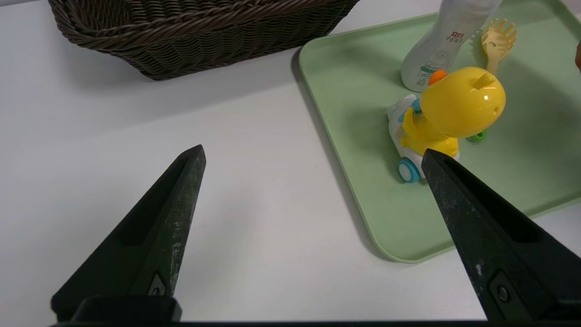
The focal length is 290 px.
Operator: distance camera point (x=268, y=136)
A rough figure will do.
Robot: 313 millimetres
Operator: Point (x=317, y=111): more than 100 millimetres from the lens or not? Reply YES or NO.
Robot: YES
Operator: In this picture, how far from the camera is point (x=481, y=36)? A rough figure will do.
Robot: 375 millimetres
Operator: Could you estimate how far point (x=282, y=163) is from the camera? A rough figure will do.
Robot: 303 millimetres
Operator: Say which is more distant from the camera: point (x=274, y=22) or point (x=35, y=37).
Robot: point (x=35, y=37)
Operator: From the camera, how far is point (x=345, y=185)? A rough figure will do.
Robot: 297 millimetres
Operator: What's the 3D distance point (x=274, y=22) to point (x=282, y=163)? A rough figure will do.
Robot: 140 millimetres
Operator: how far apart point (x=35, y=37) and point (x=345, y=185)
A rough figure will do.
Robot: 407 millimetres
